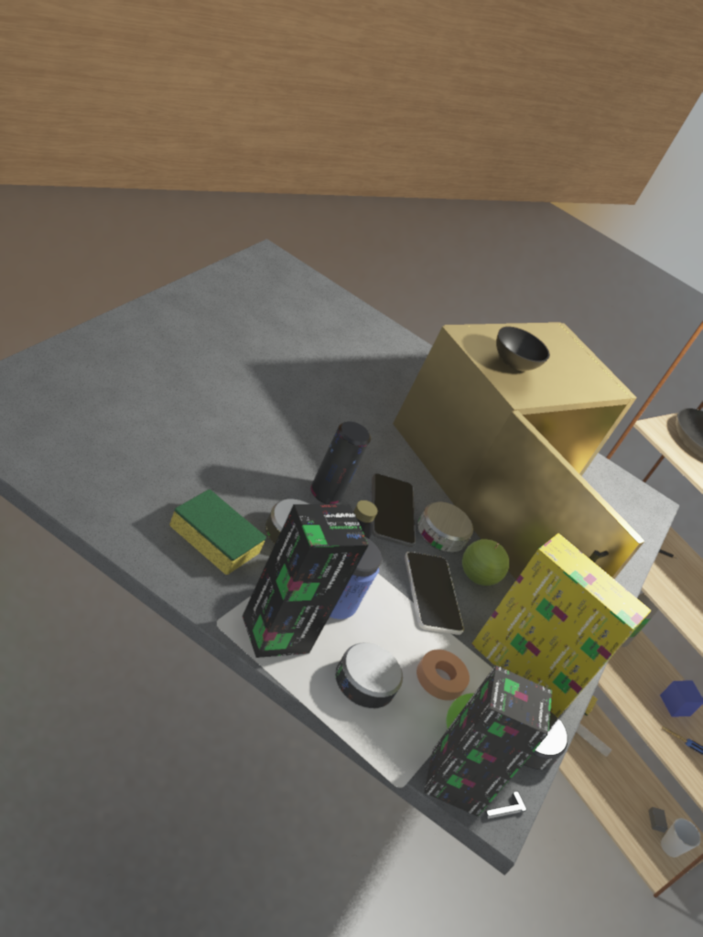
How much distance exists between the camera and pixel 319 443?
1.638 m

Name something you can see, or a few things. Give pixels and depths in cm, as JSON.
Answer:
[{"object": "can", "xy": [445, 527], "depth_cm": 153.9}]

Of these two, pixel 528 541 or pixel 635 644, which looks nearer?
pixel 528 541

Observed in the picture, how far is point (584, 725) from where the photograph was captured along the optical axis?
8.727 ft

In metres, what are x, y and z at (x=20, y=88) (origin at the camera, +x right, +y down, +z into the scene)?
(-1.145, -1.316, 3.393)

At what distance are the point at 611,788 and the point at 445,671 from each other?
1.397 m

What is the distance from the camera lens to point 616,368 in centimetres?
433.0

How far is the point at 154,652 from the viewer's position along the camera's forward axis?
2.335 m

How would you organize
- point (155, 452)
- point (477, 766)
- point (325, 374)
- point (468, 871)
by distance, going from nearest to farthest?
point (477, 766)
point (155, 452)
point (325, 374)
point (468, 871)

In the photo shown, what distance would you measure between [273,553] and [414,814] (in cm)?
128.0

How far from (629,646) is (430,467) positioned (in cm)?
111.3

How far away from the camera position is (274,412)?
5.434 ft

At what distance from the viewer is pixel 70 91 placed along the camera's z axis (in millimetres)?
3504

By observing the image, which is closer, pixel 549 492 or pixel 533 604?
pixel 533 604

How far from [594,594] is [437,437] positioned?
48.3 cm

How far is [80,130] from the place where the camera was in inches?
142.95

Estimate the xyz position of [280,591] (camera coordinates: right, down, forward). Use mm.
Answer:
(-87, 150, 1198)

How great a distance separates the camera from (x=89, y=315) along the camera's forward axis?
3.218 metres
